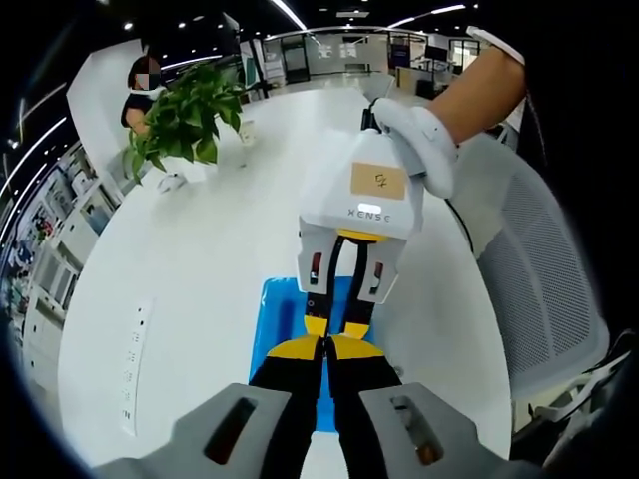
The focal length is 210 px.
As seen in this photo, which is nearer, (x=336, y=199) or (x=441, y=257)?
(x=336, y=199)

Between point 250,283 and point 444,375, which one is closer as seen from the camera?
point 444,375

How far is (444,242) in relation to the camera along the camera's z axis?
30.8 cm

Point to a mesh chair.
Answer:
[544, 269]

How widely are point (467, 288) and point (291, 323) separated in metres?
0.26

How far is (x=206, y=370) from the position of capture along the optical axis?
0.710 ft

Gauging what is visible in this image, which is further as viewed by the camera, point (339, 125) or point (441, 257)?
point (339, 125)

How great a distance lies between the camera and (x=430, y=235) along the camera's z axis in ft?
1.06

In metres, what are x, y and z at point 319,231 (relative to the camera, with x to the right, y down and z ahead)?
(-0.003, -0.008, 0.158)

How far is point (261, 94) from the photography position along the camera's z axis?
142.2 cm

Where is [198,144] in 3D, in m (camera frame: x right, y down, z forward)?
(-0.317, -0.244, 0.422)

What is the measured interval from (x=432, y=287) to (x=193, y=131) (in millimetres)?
594

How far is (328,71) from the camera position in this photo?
14.376ft

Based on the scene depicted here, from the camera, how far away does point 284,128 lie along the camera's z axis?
736mm

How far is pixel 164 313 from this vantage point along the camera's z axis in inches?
10.86

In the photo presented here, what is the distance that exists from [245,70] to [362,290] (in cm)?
170.1

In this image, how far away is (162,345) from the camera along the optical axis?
237 mm

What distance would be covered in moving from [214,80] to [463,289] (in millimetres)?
706
